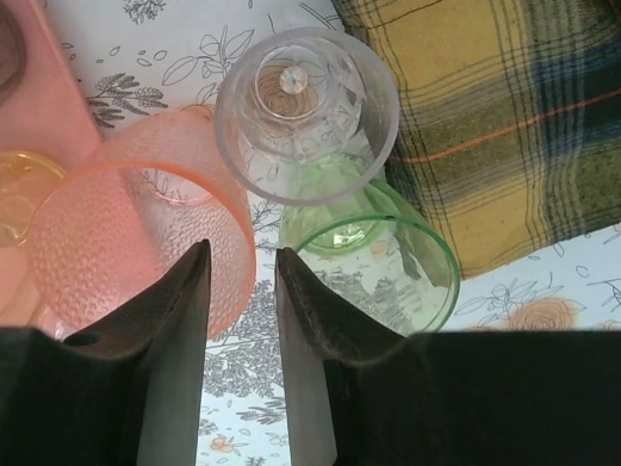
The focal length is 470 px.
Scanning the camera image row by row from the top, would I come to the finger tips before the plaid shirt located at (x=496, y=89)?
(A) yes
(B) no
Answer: (B) no
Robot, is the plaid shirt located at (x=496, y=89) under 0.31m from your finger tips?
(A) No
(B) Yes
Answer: (B) Yes
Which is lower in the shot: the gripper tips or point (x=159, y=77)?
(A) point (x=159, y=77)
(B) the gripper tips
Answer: (B) the gripper tips
